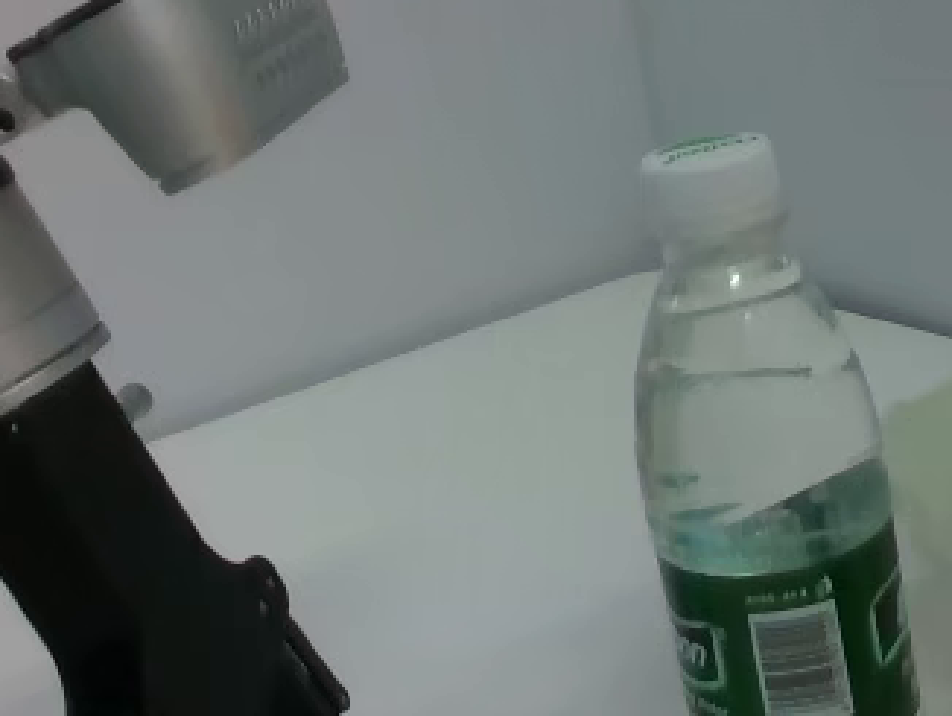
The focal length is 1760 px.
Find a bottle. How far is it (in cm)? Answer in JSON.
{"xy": [763, 471], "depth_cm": 41.1}
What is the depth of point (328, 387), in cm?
90.8
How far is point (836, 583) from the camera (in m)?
0.416
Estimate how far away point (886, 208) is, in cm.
81.1
